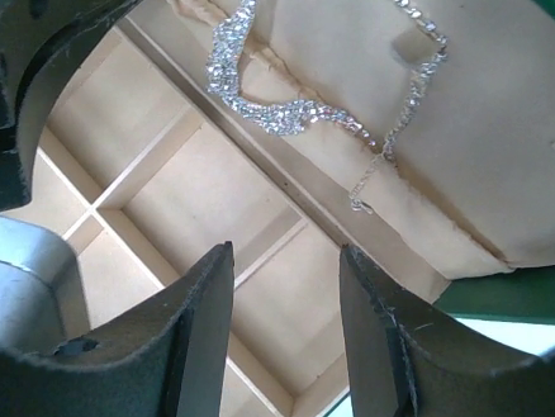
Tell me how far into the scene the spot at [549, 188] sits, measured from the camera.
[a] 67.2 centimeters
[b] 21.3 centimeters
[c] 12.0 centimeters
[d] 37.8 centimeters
c
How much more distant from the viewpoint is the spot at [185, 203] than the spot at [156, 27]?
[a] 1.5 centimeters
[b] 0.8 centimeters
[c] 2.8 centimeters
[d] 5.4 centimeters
d
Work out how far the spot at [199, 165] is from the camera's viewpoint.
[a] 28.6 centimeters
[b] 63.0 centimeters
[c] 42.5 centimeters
a
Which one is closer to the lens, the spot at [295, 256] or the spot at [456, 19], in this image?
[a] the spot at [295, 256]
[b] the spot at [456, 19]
b
